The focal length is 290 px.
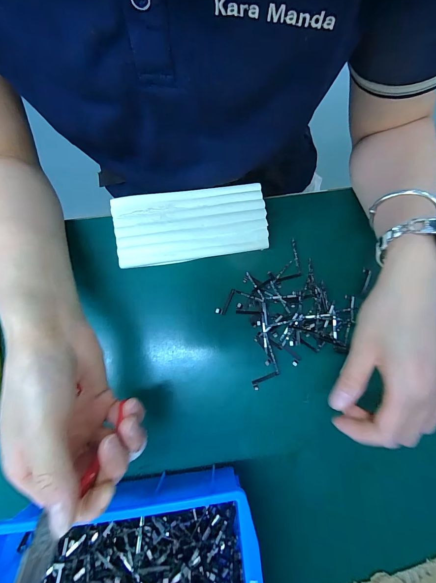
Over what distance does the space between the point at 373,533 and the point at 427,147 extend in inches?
15.22

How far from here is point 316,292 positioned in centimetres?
30.8

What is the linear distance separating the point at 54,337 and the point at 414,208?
321 millimetres

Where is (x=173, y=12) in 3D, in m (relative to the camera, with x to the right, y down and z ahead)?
(-0.027, -0.173, 0.167)

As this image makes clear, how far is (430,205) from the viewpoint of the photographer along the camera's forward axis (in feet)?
0.81

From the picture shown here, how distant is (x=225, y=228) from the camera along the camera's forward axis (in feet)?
1.04

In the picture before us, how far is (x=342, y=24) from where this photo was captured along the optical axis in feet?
0.53

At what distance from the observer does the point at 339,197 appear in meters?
0.33

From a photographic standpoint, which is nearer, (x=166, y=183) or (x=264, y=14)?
(x=264, y=14)

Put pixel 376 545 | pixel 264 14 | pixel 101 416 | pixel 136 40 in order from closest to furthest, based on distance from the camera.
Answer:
pixel 264 14, pixel 136 40, pixel 101 416, pixel 376 545

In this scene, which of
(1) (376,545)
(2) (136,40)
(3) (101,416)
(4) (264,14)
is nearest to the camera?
(4) (264,14)

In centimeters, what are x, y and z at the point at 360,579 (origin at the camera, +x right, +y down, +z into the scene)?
(13.2, 26.2, 27.5)

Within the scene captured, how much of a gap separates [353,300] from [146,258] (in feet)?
0.76

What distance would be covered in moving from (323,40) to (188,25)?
88 millimetres

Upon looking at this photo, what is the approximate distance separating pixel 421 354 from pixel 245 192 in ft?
0.75

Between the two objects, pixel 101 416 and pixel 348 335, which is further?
pixel 348 335

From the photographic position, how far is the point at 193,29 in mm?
175

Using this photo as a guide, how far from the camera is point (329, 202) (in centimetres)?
32.9

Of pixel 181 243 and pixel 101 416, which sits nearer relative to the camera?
pixel 101 416

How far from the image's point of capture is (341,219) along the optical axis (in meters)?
0.33

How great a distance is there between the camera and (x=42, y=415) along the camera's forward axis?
7.17 inches

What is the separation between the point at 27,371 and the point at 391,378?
9.53 inches

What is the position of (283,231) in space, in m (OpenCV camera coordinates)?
(0.078, -0.071, 0.326)
